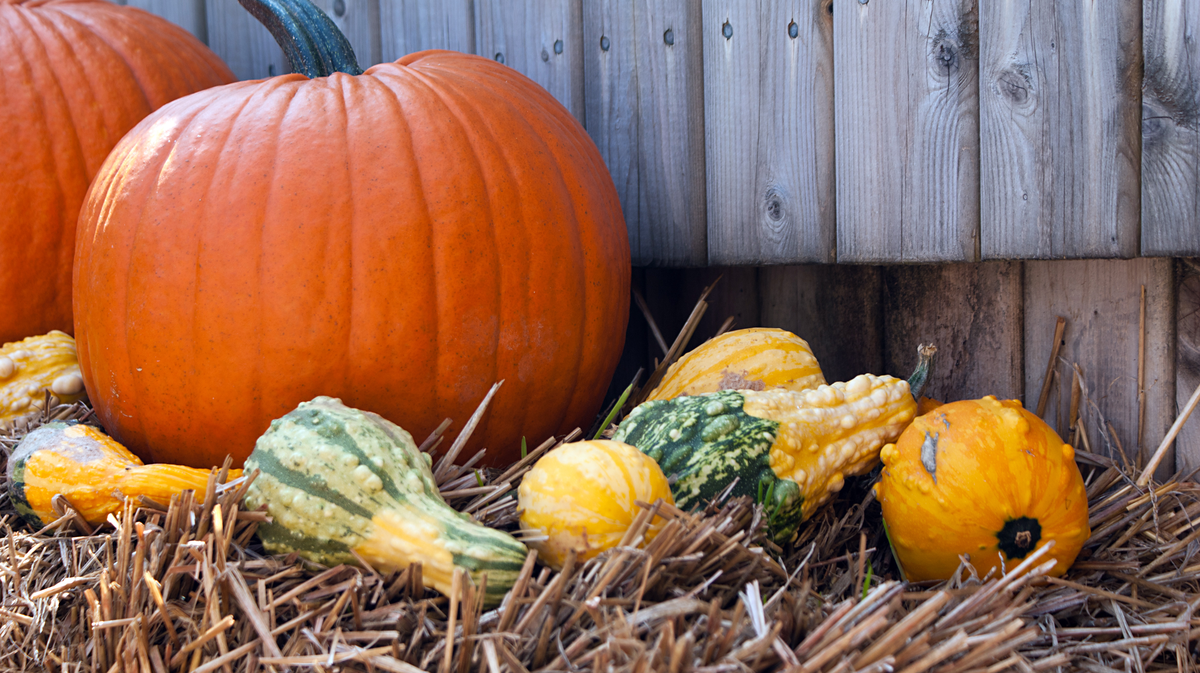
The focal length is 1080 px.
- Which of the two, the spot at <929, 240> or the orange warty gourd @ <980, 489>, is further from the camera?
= spot at <929, 240>
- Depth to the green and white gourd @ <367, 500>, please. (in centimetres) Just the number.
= 52.5
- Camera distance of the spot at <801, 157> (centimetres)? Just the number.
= 75.8
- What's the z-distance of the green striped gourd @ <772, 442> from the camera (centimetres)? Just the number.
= 59.0
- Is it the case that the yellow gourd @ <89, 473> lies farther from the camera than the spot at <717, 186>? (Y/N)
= N
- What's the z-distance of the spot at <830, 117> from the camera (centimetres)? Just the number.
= 74.0
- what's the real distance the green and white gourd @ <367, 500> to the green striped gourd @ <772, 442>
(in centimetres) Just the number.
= 21.8
